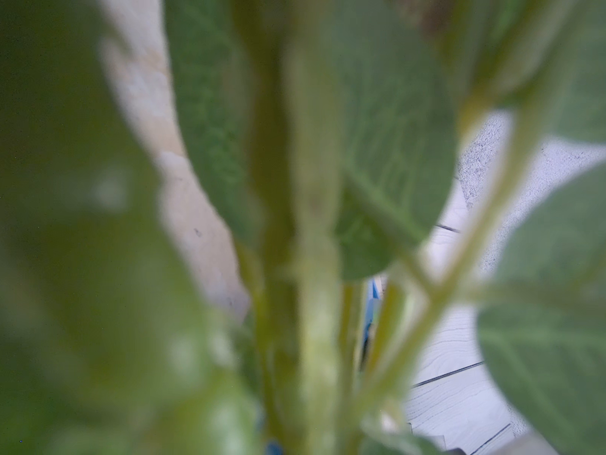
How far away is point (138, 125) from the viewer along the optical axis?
79 millimetres

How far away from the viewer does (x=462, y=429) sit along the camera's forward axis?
487mm

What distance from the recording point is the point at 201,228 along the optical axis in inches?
3.76

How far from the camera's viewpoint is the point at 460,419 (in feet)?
1.60

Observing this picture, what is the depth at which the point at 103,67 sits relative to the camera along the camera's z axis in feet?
0.24

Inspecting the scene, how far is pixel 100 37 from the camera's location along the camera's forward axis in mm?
73

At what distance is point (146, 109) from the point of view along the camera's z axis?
82 mm

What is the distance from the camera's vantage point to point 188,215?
92mm
